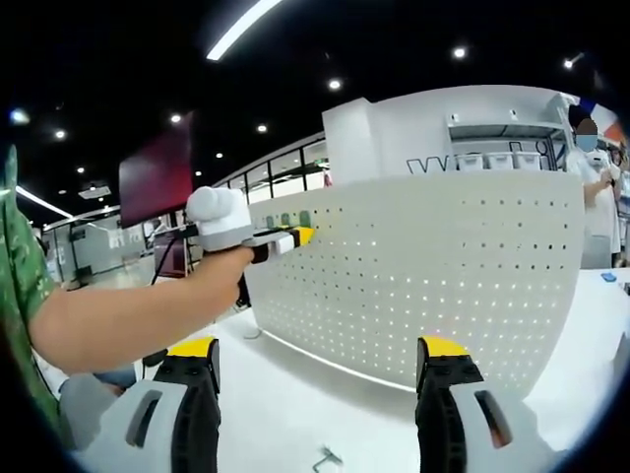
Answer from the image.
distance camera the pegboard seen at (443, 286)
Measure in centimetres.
23.7 cm.
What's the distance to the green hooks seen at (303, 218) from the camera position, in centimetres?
Depth: 36.9 cm.
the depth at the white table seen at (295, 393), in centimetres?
I'd say 33.3 cm.
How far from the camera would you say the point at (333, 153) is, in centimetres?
About 274.6 cm.
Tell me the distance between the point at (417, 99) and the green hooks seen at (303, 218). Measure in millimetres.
That's roughly 2836 mm.
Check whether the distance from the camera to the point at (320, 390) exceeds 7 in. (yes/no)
yes
